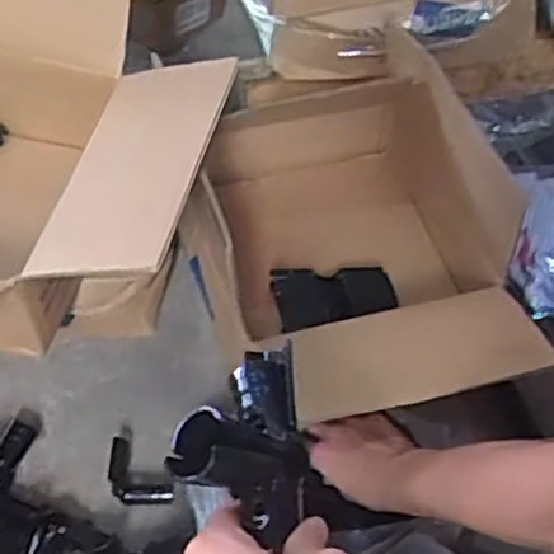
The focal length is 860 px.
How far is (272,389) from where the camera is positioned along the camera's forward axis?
1.551 ft

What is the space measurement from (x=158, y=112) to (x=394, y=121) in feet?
0.908

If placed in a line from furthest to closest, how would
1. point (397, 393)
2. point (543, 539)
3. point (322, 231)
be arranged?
point (322, 231) → point (397, 393) → point (543, 539)

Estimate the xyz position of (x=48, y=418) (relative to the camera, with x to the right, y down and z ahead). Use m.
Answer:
(-0.250, 0.155, 0.941)

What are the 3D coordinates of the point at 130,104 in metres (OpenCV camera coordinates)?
(-0.149, -0.175, 0.885)

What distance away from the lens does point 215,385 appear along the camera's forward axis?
39.48 inches

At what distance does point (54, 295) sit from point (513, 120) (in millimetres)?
608

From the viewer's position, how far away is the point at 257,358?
48.0cm

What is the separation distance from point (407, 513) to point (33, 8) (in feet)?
1.989

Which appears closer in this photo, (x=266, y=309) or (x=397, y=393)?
(x=397, y=393)

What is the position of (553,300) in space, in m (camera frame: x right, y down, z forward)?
(0.313, 0.027, 0.960)

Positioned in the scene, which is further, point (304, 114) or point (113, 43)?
point (304, 114)

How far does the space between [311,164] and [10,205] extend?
0.354 metres

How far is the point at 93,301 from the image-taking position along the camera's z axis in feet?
3.007

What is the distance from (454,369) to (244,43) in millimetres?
761

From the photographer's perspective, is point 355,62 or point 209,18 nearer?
point 355,62

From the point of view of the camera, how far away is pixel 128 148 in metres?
0.899

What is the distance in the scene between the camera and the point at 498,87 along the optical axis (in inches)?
45.38

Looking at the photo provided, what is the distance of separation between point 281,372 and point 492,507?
0.714 ft

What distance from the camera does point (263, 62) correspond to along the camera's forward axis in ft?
3.390

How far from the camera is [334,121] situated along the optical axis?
1011 mm

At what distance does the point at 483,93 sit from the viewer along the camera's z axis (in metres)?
1.147

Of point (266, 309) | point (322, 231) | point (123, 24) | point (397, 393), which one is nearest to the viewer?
point (397, 393)
